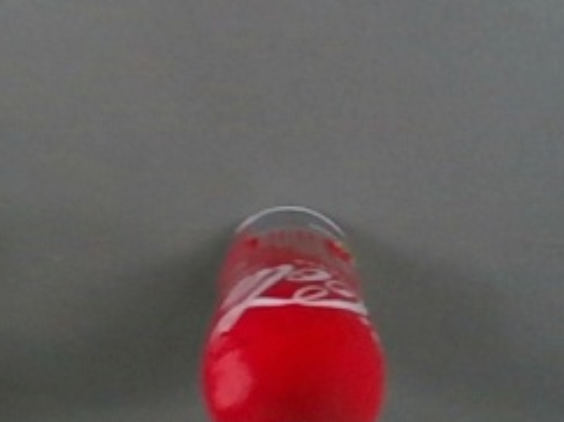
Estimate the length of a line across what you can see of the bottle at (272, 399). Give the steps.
Real size ~ 4.9 cm
Edges: (203, 399), (384, 399)
Size in the image = 384 - 203 = 181 px
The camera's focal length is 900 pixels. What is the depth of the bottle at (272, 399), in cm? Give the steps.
Depth = focal length * real size / size in the image = 900 * 4.9 / 181 = 24.4 cm
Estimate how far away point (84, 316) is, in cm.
36.9
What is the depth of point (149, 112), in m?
0.351
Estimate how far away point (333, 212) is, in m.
0.357
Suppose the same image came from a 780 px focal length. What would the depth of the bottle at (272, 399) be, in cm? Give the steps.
Depth = focal length * real size / size in the image = 780 * 4.9 / 181 = 21.1 cm
